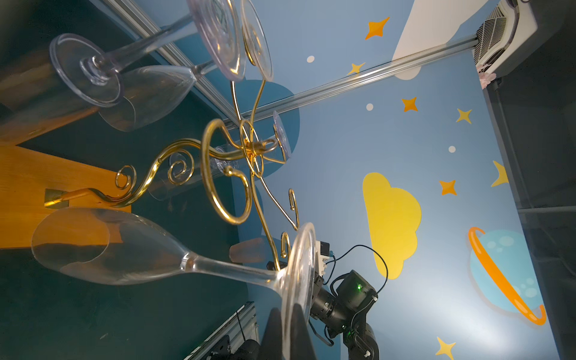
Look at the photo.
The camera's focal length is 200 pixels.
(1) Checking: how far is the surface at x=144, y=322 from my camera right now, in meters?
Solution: 0.383m
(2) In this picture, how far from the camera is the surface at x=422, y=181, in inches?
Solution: 26.6in
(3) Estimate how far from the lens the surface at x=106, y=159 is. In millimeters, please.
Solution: 368mm
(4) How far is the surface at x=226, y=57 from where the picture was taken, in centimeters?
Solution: 12.3cm
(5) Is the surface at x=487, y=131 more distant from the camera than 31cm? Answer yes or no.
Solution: Yes
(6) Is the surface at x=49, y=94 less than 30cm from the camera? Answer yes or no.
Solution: Yes
